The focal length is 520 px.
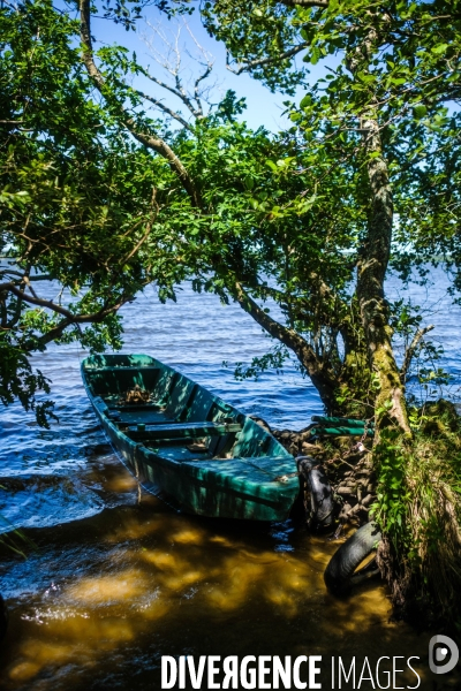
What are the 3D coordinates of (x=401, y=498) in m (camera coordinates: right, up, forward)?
(1.76, -1.57, 5.36)

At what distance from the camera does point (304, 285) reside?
1059 cm

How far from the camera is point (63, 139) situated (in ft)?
20.8

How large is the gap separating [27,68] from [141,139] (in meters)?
2.82

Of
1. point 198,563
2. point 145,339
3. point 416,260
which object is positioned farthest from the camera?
point 145,339

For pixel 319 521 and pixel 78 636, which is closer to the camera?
pixel 78 636

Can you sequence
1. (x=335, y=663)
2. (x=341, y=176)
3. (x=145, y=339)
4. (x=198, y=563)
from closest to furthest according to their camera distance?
(x=335, y=663) < (x=198, y=563) < (x=341, y=176) < (x=145, y=339)

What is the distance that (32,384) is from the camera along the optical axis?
16.9 ft

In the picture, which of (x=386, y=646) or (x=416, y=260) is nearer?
(x=386, y=646)

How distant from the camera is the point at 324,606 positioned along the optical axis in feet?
18.9

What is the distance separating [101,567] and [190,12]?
1019cm

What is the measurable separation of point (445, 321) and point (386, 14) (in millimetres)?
29496

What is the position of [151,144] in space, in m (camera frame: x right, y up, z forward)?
(-1.34, 3.41, 8.84)

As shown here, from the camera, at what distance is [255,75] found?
11195 mm

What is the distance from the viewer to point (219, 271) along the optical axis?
24.6ft

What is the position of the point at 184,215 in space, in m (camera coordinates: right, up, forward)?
(-0.68, 1.93, 7.79)

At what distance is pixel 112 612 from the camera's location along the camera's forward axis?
5660mm

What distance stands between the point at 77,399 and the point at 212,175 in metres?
9.60

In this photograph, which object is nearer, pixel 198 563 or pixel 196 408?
pixel 198 563

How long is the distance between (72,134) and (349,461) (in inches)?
257

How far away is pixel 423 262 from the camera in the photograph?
461 inches

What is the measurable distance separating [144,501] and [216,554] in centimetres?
213

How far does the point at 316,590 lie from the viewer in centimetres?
609
